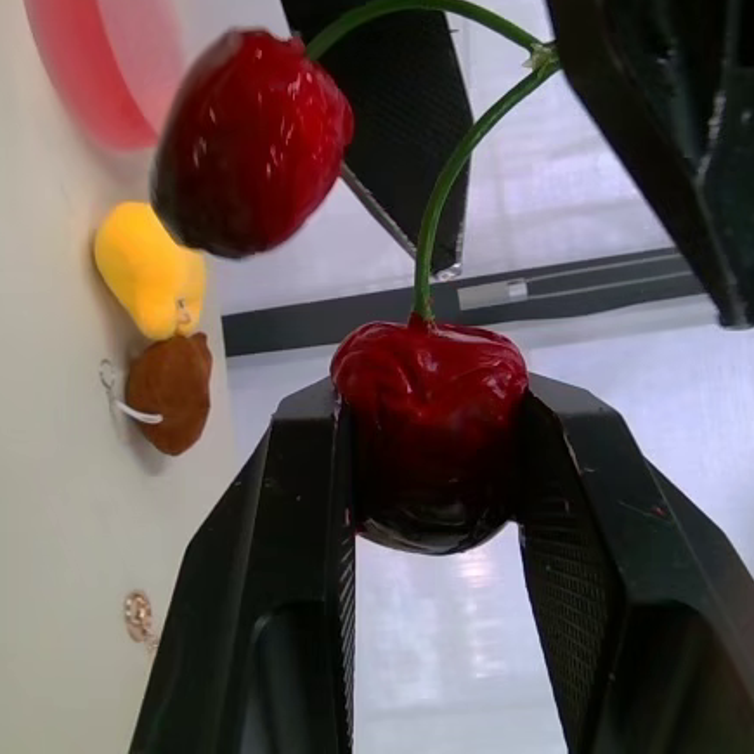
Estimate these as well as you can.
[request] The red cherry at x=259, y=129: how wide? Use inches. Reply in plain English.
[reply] Close to 0.9 in.
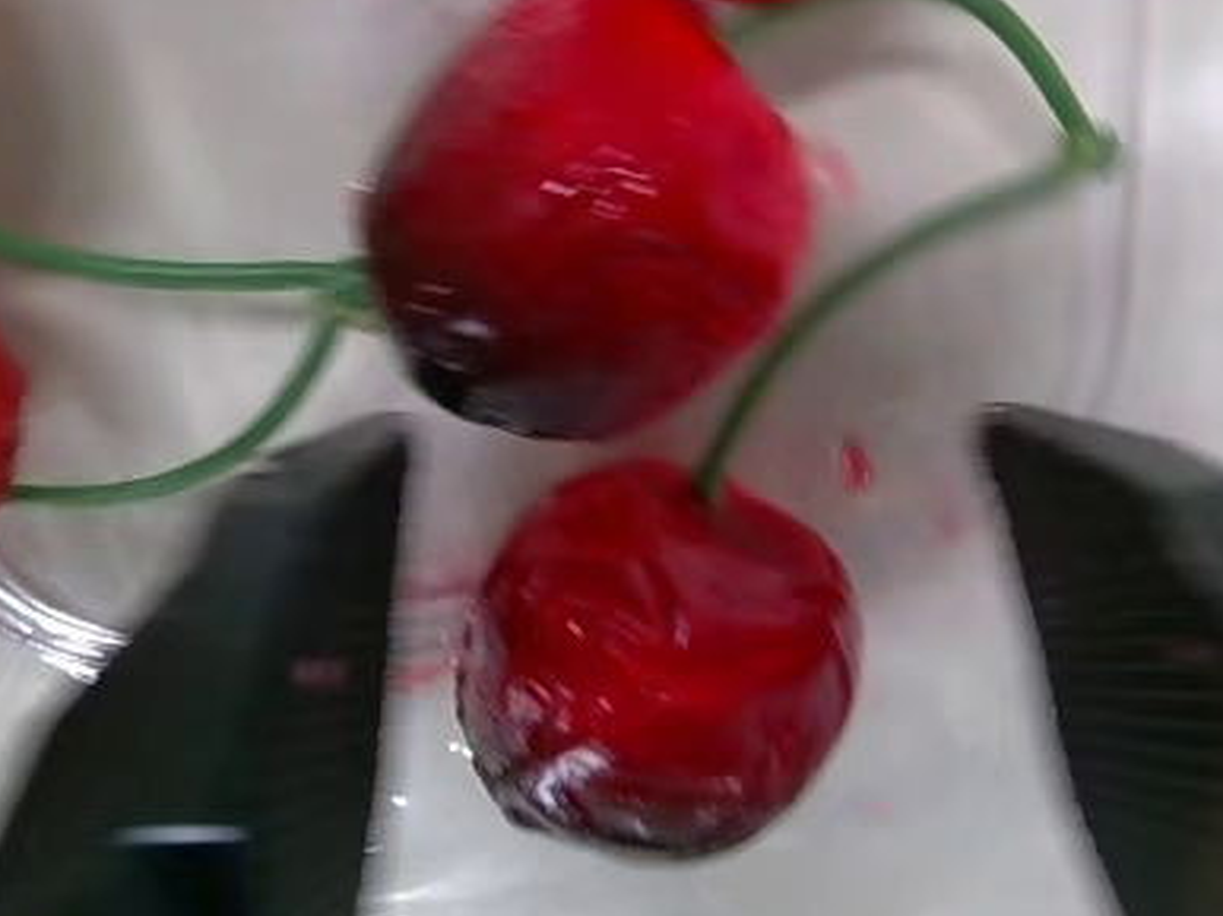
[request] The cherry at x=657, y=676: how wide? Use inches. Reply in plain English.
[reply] Close to 1.3 in.
